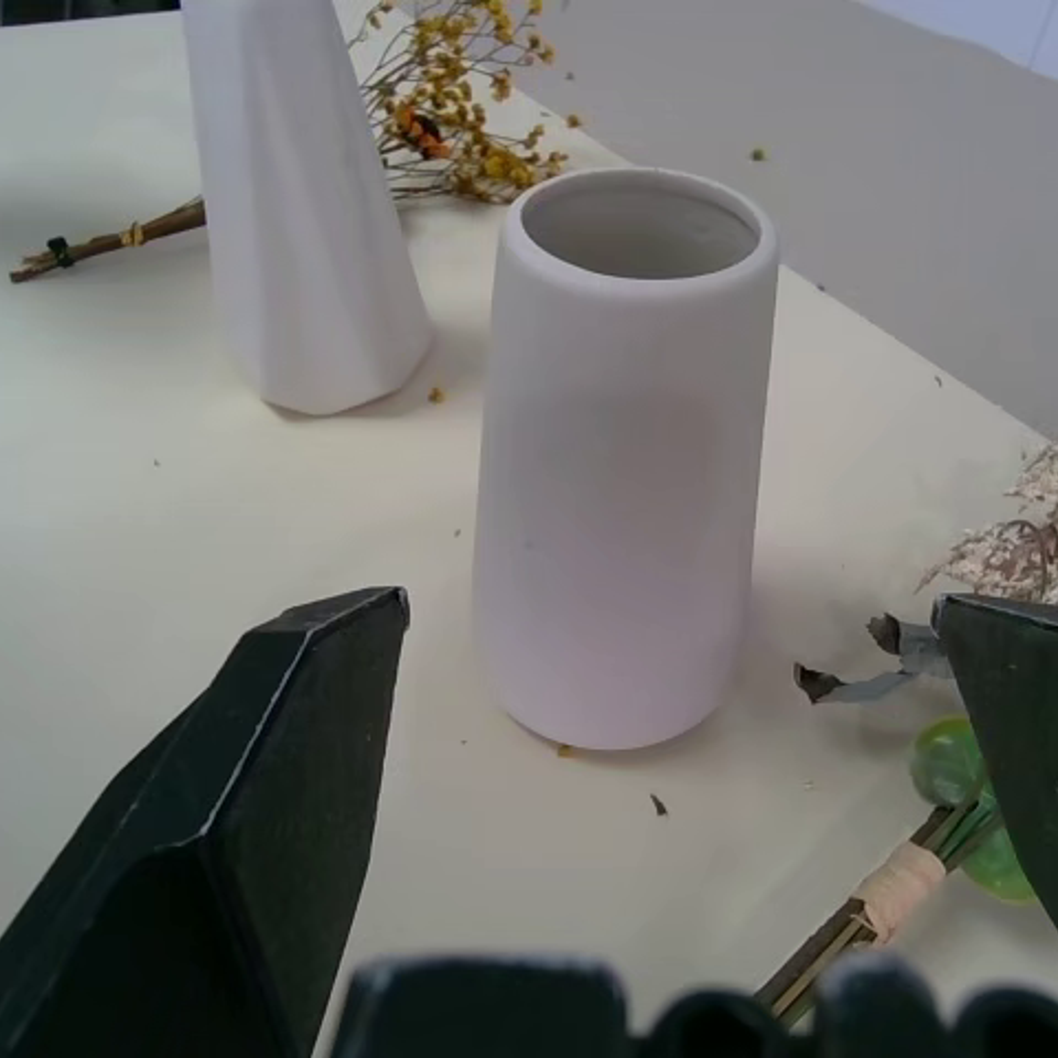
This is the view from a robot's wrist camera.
End to end, the wider vase at (618, 466) spans about 14.6 centimeters.
The wider vase at (618, 466) is at a depth of 18.3 centimeters.
The physical width of the wider vase at (618, 466) comes out to 6.6 centimeters.
